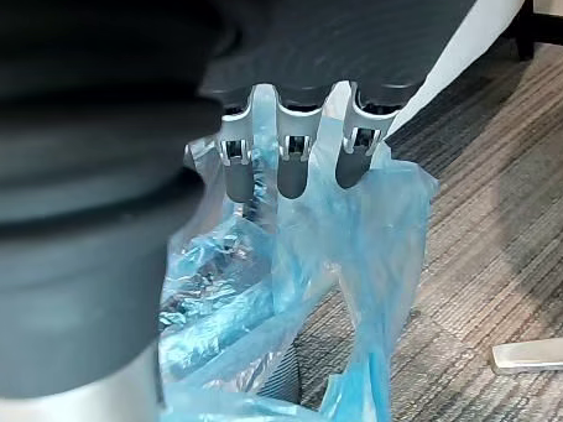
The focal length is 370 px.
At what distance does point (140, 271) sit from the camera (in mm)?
61

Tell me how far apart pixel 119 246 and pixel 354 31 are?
5.4 centimetres

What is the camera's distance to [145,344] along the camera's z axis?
0.228ft

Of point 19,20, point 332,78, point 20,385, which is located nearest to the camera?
point 19,20

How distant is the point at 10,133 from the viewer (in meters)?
0.043

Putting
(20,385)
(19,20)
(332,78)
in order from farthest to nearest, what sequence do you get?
1. (332,78)
2. (20,385)
3. (19,20)

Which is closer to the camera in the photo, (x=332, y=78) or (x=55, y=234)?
(x=55, y=234)

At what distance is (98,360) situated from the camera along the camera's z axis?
63mm

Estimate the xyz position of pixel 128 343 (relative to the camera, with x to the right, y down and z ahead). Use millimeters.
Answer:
(-27, 23, 66)

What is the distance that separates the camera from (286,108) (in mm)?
124

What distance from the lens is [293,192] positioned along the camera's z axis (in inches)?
6.94

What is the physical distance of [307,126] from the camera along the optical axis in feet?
0.438

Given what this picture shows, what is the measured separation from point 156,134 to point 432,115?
0.630 metres

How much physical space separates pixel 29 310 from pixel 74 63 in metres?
0.036

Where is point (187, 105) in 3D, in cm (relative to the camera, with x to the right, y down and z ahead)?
(-1.4, -1.6, 5.5)

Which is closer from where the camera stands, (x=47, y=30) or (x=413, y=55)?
(x=47, y=30)

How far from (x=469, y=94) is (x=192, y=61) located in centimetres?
67.4

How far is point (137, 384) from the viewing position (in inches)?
2.80

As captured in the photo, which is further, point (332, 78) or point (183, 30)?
point (332, 78)

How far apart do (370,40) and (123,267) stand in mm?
59

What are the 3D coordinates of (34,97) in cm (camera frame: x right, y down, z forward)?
(-2.9, -1.3, 4.2)

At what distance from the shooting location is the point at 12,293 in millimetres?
52

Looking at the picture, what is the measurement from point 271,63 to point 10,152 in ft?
0.159
